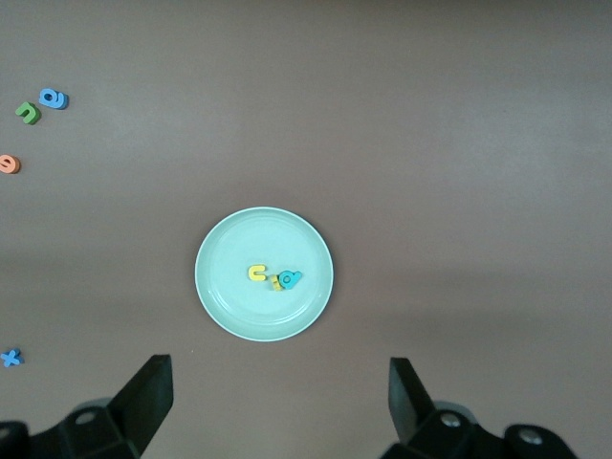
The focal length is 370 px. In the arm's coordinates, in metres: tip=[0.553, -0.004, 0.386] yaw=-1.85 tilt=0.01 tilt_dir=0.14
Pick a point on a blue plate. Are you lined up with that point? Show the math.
Blue plate: pixel (269, 236)
Spot straight below the gripper: (300, 244)
Gap right in the picture ~ -0.045 m
Gap up in the picture ~ 0.012 m
Picture right, in the arm's axes = (cos(yaw), sin(yaw)) = (cos(-1.85), sin(-1.85)) = (-0.276, -0.961)
Picture up, in the arm's axes = (-sin(yaw), cos(yaw)) = (0.961, -0.276)
Move = gap right * picture right + gap up * picture up = -0.045 * (-0.276, -0.961) + 0.012 * (0.961, -0.276) = (0.024, 0.040) m
Target = tip + move = (0.553, -0.004) + (0.024, 0.040) = (0.577, 0.036) m
Length of the move = sqrt(0.024**2 + 0.040**2) = 0.047 m
Lined up (within 0.02 m)? 0.047 >= 0.02, so no
